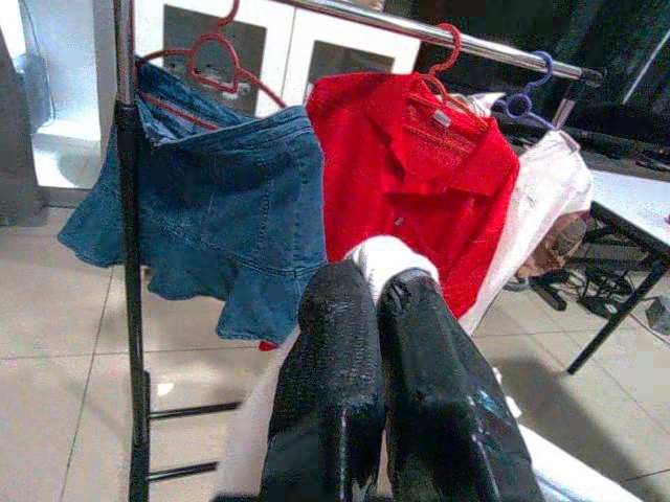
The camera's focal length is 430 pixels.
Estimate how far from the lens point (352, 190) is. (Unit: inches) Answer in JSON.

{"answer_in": 27.6}

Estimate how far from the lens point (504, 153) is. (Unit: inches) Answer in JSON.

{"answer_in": 24.0}

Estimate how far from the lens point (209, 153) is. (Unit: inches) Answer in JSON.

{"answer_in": 20.0}

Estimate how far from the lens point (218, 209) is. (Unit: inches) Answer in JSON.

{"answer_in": 22.9}

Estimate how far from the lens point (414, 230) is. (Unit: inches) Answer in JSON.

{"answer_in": 27.8}

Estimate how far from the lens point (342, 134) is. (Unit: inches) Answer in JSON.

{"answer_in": 26.4}

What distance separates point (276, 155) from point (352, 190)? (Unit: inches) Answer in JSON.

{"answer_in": 8.8}

